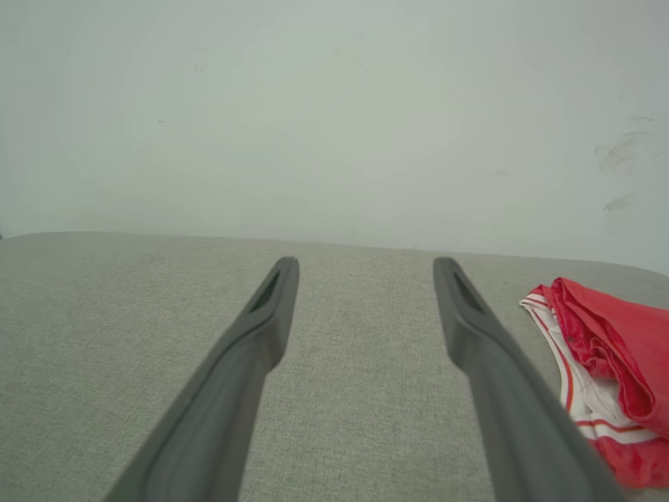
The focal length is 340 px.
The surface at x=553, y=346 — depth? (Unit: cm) 27.7 centimeters
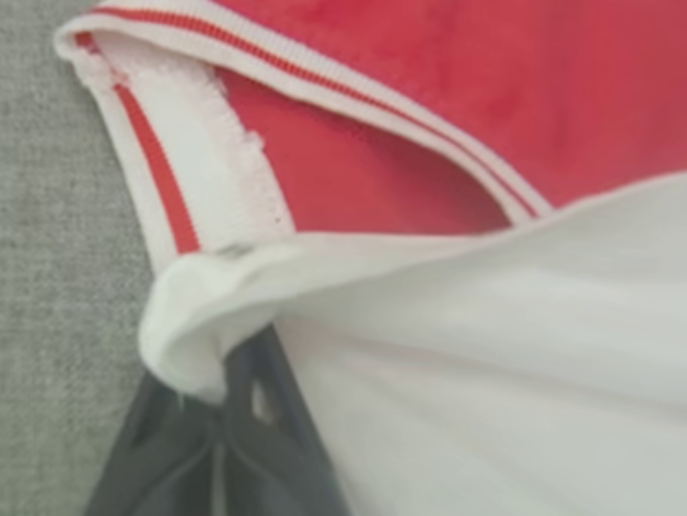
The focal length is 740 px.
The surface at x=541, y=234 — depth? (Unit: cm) 12.3 centimeters
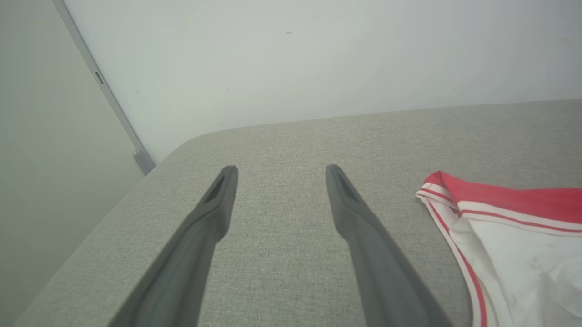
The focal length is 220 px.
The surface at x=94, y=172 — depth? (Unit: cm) 66.7 centimeters
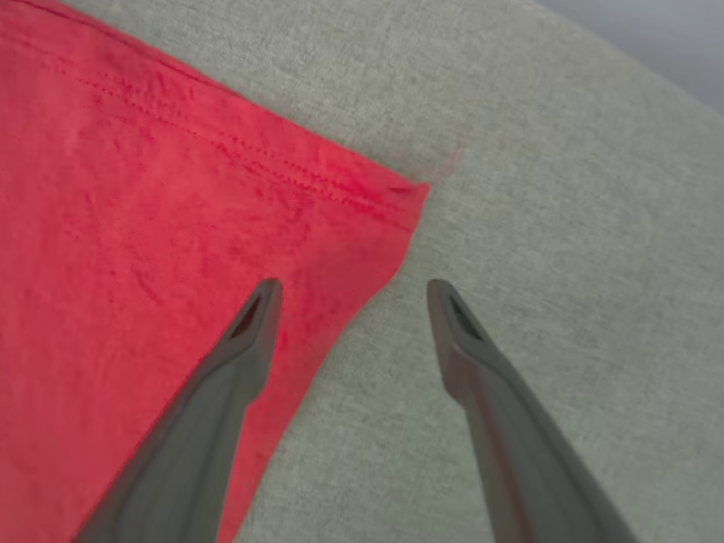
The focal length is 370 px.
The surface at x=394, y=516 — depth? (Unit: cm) 15.9 centimeters
